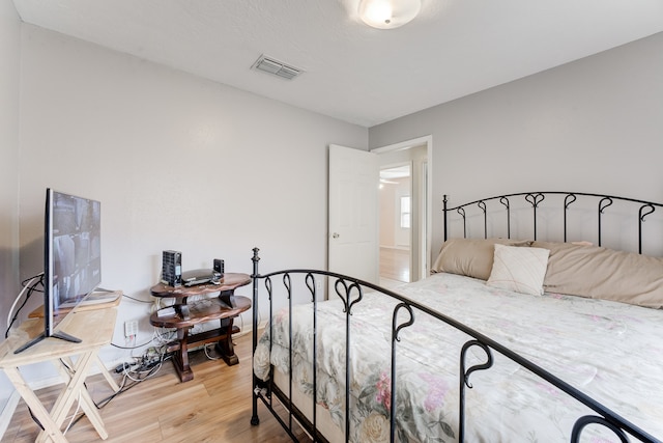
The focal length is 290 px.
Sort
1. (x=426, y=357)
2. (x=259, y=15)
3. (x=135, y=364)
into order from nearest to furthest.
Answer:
(x=426, y=357), (x=259, y=15), (x=135, y=364)

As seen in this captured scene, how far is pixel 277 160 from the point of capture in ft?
10.2

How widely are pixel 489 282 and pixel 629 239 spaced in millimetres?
1017

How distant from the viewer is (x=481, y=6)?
170 cm

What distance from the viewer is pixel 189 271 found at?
2.52 m

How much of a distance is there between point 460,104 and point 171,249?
10.3 ft

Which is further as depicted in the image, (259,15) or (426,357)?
(259,15)

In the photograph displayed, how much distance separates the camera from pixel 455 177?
10.00ft

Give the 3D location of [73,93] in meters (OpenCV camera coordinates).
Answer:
(-1.86, -0.92, 2.06)

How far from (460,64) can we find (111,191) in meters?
2.94

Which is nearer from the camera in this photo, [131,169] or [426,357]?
[426,357]

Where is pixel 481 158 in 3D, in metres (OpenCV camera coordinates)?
(1.49, -0.63, 2.85)

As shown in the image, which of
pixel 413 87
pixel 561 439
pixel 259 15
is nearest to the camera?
pixel 561 439

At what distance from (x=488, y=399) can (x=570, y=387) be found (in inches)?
11.6

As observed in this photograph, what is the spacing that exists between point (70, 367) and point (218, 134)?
2044 mm

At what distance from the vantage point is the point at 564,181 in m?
2.34

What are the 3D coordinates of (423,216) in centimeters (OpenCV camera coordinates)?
(144, -8, 450)

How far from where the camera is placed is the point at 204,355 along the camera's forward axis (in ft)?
7.94

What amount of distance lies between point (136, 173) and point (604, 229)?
12.0 ft

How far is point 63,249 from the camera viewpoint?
131 centimetres

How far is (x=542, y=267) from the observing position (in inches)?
79.2

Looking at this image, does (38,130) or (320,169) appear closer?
(38,130)

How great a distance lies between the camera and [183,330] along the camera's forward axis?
6.88 feet
